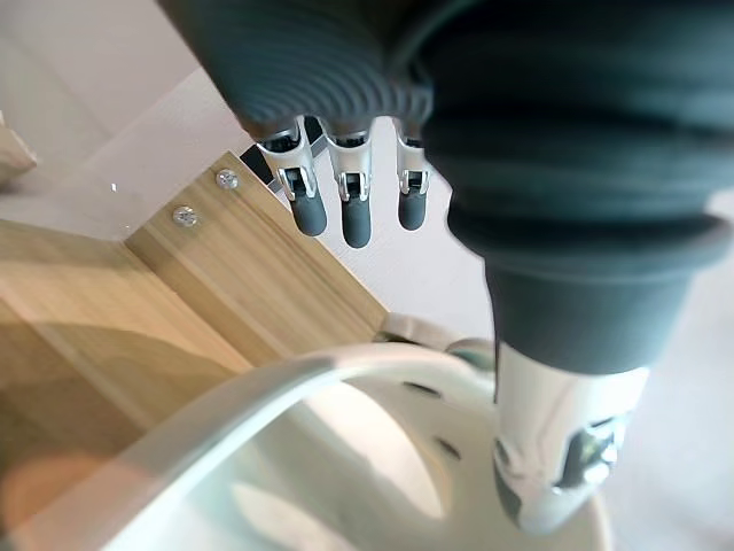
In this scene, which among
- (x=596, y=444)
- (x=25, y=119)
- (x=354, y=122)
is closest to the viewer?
(x=596, y=444)

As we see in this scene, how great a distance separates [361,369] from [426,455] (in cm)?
7.4

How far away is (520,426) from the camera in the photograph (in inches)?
2.45

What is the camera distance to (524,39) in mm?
42

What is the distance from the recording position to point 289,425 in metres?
0.107

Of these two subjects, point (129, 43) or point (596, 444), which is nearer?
point (596, 444)

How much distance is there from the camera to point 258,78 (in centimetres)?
7.1

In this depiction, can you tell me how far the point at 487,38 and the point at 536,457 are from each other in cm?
6.8

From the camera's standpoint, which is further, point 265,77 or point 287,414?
point 287,414

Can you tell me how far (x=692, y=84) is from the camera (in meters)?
0.039

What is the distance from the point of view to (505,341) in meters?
0.060

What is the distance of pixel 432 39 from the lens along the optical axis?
2.00 inches

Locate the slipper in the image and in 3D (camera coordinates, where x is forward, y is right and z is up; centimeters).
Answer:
[343, 460], at (11.6, -1.1, -5.9)

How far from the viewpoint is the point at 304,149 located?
11.8cm

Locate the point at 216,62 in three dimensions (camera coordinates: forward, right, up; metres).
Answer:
(0.068, -0.031, 0.043)

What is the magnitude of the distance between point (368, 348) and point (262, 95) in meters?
0.061

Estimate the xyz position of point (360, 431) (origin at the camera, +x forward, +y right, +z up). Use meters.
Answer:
(0.121, -0.006, -0.051)
